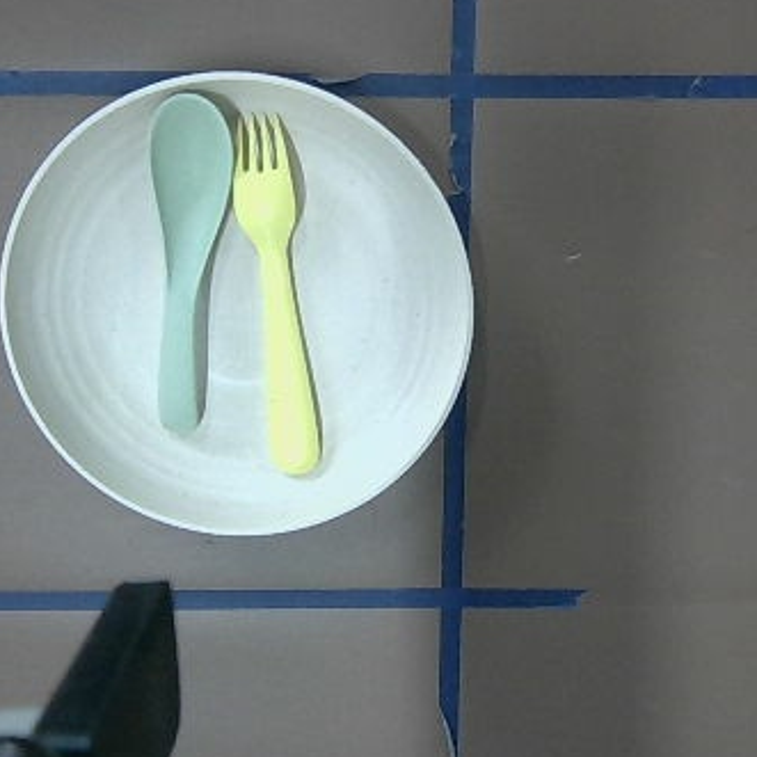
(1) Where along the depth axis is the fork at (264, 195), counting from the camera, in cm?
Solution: 44.3 cm
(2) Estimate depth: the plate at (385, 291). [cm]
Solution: 46.9 cm
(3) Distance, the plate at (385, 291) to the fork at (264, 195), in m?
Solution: 0.068 m
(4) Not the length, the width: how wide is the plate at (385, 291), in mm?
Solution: 195 mm
